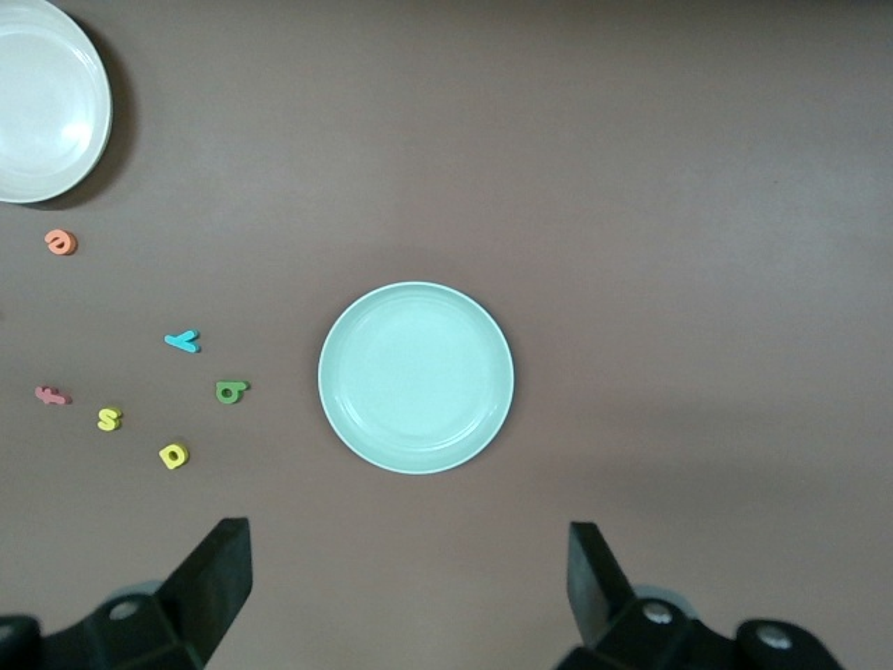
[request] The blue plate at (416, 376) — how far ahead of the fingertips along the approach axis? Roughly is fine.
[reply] Around 401 millimeters
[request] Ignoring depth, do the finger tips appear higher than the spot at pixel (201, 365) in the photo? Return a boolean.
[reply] False
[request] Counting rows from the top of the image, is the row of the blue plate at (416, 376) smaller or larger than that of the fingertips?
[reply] Smaller
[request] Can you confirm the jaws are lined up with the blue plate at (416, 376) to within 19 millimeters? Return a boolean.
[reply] False
